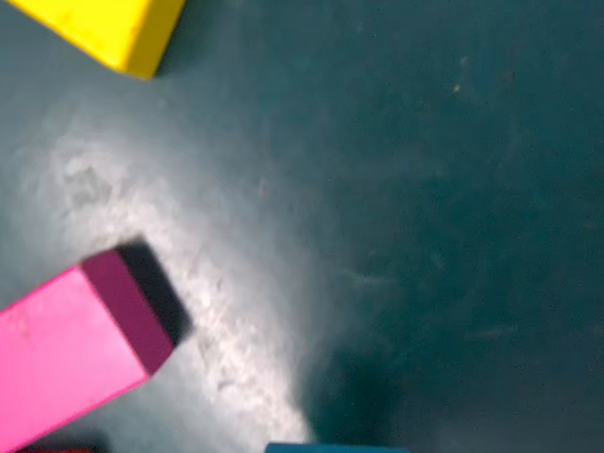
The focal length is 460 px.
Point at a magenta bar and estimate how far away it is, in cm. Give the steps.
Position in the image: (77, 344)
Edges: (2, 312), (68, 421)
Apparent size = √((68 - 2)² + (421 - 312)²) = 127 px
Physical size ≈ 2.8 cm
Depth = focal length × physical size / apparent size = 460 × 2.8 / 127 = 10.1 cm
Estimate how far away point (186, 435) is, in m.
0.123
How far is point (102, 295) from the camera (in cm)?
10.1
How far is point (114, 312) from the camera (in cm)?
10.2
